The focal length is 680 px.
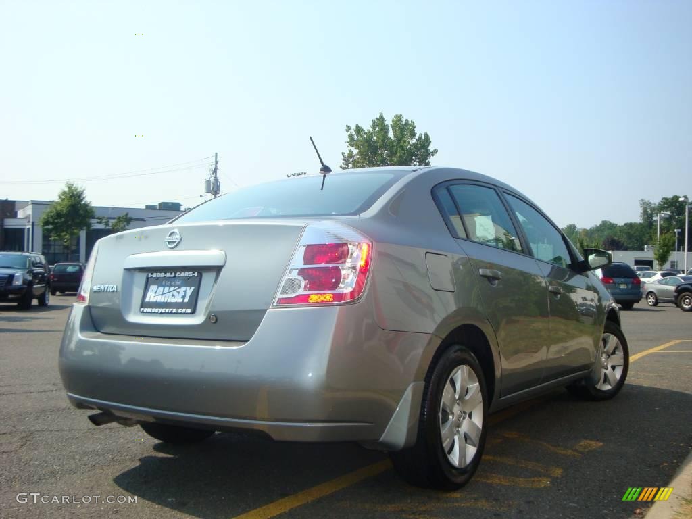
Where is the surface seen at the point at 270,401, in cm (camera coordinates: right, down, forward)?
(-31, 59, 283)

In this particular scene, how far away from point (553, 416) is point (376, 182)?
8.41 ft

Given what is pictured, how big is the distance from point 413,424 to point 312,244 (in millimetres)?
935

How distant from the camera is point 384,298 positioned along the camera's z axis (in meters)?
3.00

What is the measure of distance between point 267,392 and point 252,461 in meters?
1.32

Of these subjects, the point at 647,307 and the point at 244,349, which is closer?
the point at 244,349

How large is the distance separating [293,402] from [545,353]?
7.37 feet

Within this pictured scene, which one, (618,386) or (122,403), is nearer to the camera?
(122,403)

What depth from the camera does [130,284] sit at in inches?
135

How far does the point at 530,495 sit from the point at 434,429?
67 cm

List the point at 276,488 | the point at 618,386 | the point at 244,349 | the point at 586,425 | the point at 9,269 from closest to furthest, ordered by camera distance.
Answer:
the point at 244,349, the point at 276,488, the point at 586,425, the point at 618,386, the point at 9,269

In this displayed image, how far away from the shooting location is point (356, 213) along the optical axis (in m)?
3.36

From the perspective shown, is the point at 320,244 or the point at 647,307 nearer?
the point at 320,244

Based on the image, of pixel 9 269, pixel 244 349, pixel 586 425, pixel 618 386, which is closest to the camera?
pixel 244 349

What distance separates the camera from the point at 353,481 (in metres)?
3.59

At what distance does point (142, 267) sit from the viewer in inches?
133

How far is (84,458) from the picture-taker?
4.00 m

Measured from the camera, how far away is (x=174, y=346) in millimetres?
3066

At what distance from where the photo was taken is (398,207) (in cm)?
349

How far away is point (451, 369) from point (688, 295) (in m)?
23.8

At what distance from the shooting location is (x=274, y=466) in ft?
12.7

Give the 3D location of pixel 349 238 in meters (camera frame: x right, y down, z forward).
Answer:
(0.02, -0.09, 3.04)

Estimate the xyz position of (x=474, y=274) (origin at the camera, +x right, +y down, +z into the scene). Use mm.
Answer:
(695, 83, 3697)
